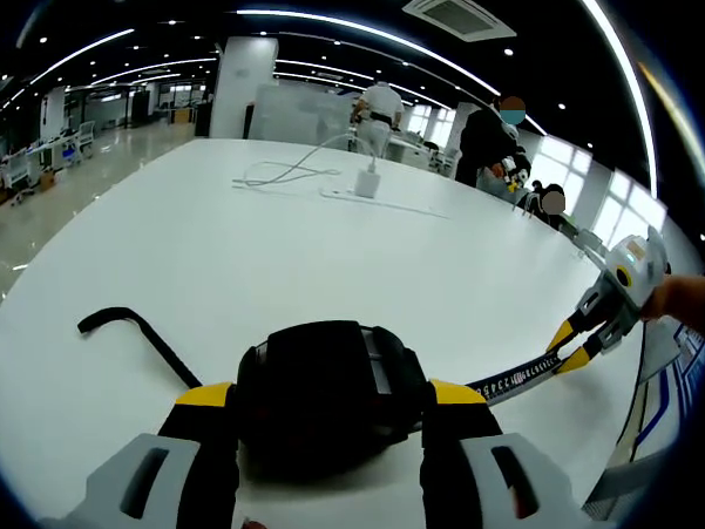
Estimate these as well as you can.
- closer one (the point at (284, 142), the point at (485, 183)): The point at (284, 142)
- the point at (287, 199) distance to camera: 0.41 m
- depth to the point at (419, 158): 3.14 m
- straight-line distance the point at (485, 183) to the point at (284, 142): 1.15 m
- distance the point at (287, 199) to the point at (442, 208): 0.42 m
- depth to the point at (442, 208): 0.63 m
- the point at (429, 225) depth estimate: 0.47 m
